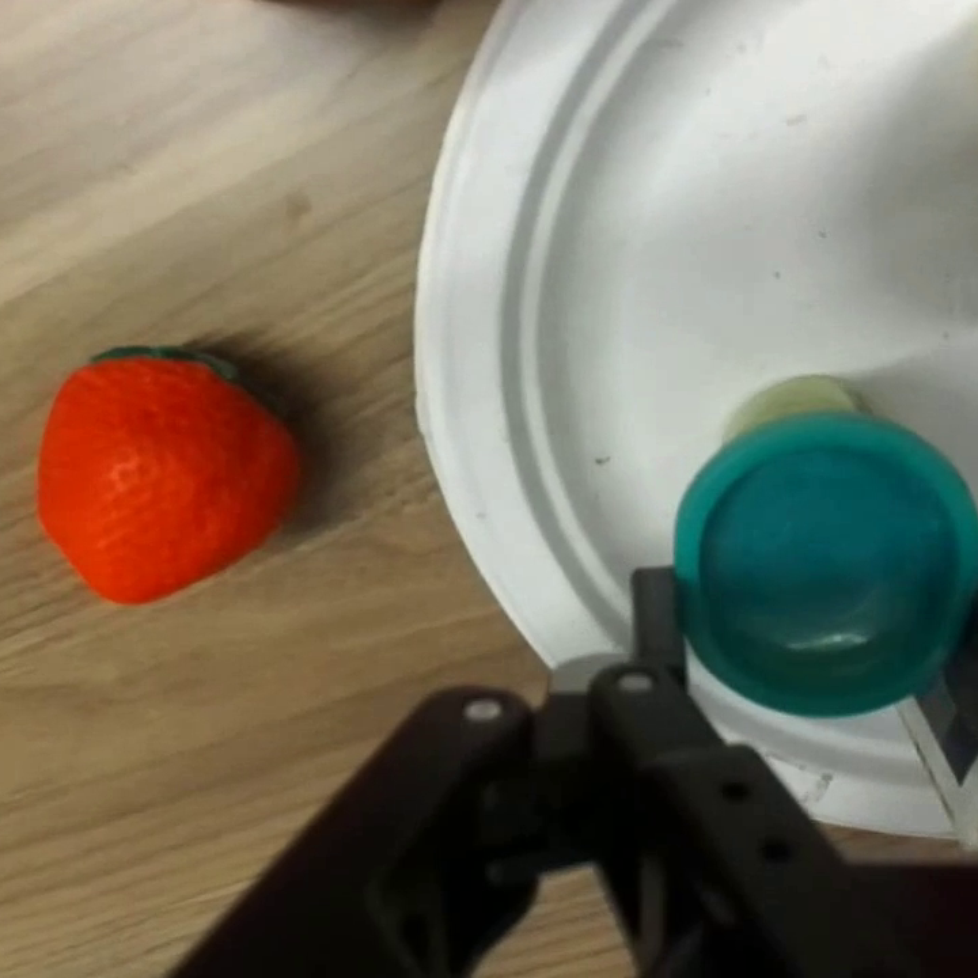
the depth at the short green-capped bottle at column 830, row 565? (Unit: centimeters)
16.0 cm.
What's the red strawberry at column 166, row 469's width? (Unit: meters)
0.044 m.
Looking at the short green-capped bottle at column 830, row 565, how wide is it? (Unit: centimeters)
4.9 cm.
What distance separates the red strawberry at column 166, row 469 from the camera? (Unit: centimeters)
17.7 cm.
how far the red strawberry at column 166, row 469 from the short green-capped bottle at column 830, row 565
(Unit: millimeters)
117 mm.
